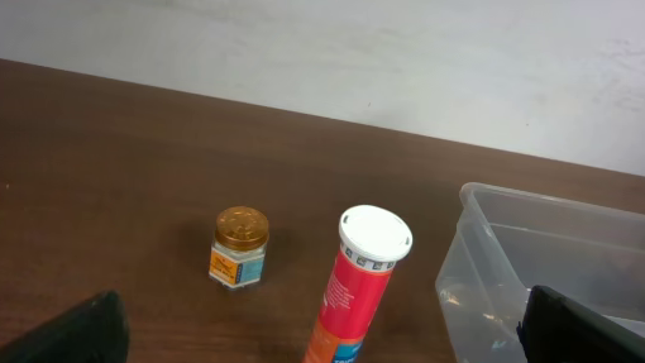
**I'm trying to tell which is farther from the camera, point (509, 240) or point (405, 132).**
point (405, 132)

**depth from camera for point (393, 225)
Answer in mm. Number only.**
187

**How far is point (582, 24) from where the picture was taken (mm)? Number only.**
578

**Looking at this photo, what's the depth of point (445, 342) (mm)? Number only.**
321

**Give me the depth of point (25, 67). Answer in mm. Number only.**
560

